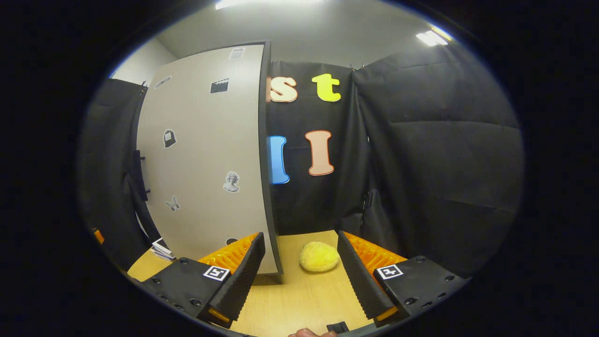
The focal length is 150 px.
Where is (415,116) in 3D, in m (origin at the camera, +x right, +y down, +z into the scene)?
(0.552, -0.307, 0.520)

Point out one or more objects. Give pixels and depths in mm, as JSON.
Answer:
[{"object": "shut door", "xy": [206, 154], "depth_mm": 296}]

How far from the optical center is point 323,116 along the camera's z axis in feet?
2.940

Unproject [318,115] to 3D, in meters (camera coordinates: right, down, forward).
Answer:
(0.113, -0.409, 0.891)

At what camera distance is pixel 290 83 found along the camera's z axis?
820 mm

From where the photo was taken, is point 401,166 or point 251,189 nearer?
point 251,189

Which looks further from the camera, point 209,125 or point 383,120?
point 383,120

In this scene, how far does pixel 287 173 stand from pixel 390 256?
81.6 centimetres

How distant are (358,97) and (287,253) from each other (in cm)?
120.6

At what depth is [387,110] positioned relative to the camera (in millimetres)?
682

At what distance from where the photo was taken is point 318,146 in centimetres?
91.2

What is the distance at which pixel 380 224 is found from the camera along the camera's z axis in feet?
2.587

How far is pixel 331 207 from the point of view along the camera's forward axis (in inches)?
38.43

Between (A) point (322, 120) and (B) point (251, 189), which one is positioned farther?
(A) point (322, 120)

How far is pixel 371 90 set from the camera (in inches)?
30.06

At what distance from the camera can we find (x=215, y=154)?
305mm

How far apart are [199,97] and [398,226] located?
3.499 ft

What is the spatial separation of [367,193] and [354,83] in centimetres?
92.6
